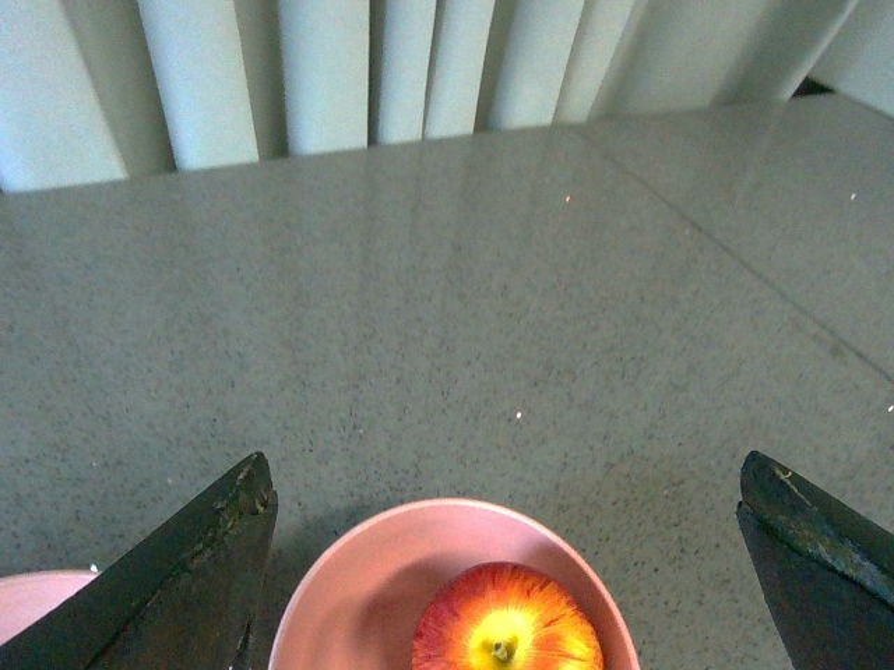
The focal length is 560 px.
> Is there an apple in view? Answer yes or no.
Yes.
> Is the gripper more to the left than the bowl at pixel [351, 588] is? Answer yes or no.
No.
> How far away along the pointing direction is the plate at pixel [35, 593] from the gripper fingertips in inches? Digits only.
2.4
